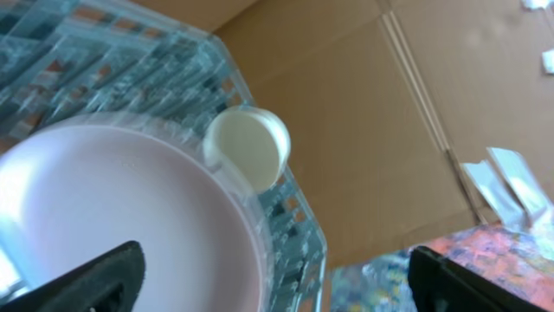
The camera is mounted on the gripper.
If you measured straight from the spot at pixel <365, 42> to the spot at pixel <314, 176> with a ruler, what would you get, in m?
0.374 m

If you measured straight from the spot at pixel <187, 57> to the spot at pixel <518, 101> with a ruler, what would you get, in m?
0.745 m

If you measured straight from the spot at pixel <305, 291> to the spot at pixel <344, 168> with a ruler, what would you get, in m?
0.383 m

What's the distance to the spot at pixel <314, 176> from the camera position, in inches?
31.3 in

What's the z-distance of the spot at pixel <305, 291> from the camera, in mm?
473 mm

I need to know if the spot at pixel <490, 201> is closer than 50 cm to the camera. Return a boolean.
false

